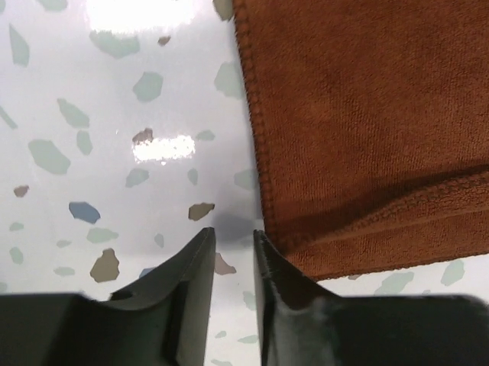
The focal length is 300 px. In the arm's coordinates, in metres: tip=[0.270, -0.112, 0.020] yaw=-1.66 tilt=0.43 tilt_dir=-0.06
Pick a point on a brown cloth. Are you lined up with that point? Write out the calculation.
Brown cloth: pixel (367, 91)
Where the gripper would land: (233, 224)
Offset right in the picture ≈ 0.056 m
Offset up in the picture ≈ 0.069 m
Picture right, in the arm's axes = (cos(yaw), sin(yaw)) = (cos(-1.66), sin(-1.66)) = (-0.089, -0.996)
Picture up, in the arm's axes = (-sin(yaw), cos(yaw)) = (0.996, -0.089)
Move = offset right × picture right + offset up × picture up = 0.056 × (-0.089, -0.996) + 0.069 × (0.996, -0.089) = (0.064, -0.062) m
New position = tip + move = (0.270, -0.112) + (0.064, -0.062) = (0.334, -0.174) m
Length of the move = √(0.064² + (-0.062)²) = 0.089 m
Lined up (within 0.02 m)? 0.089 ≥ 0.02, so no
